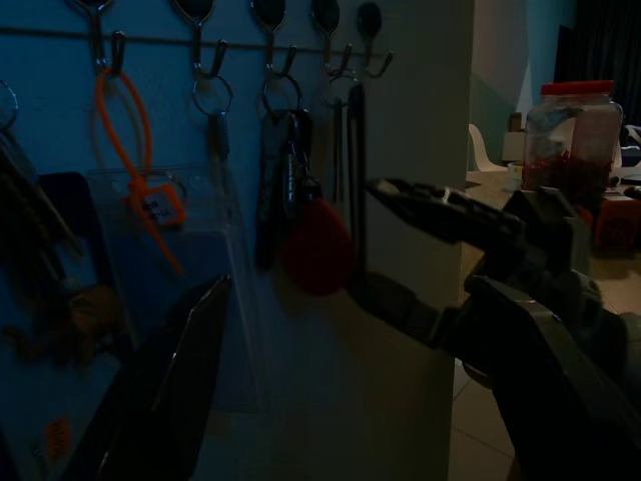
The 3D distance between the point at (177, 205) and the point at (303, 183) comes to 8 cm.
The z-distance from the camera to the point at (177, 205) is 13 cm.
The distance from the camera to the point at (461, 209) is 19 cm.
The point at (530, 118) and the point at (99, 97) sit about 83 cm from each other.
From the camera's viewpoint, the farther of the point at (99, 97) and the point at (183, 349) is the point at (99, 97).
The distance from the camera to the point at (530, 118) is 77 cm.
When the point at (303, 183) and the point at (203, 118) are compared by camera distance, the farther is the point at (303, 183).
